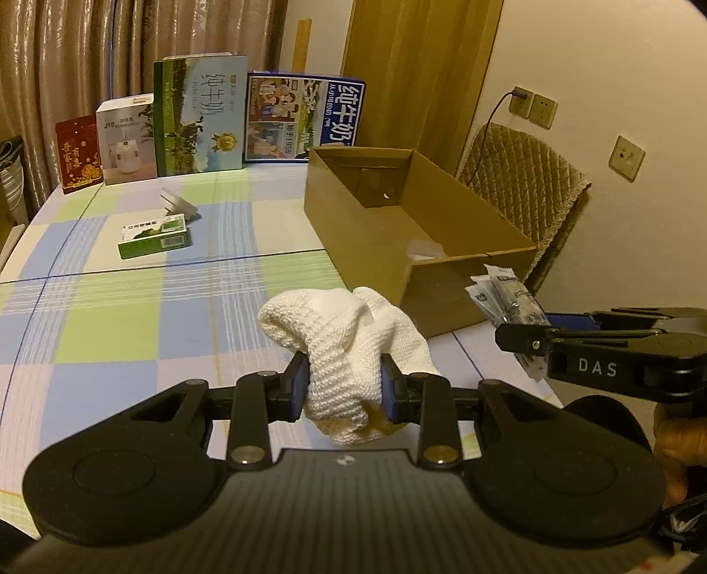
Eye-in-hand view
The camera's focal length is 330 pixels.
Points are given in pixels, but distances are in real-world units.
How far does pixel (354, 73) sit from pixel (221, 213)? Answer: I'd say 20.7 in.
How far does pixel (311, 223) sit from pixel (214, 262)? Answer: I'd say 7.4 in.
How far does pixel (364, 456) sit from pixel (244, 295)? Answer: I'd say 15.2 in.
Are the camera and pixel (354, 73) separated by more than 60 in? Yes or no? Answer: No
Pixel (221, 213) is how far from the camera? Answer: 22.0 in, roughly.
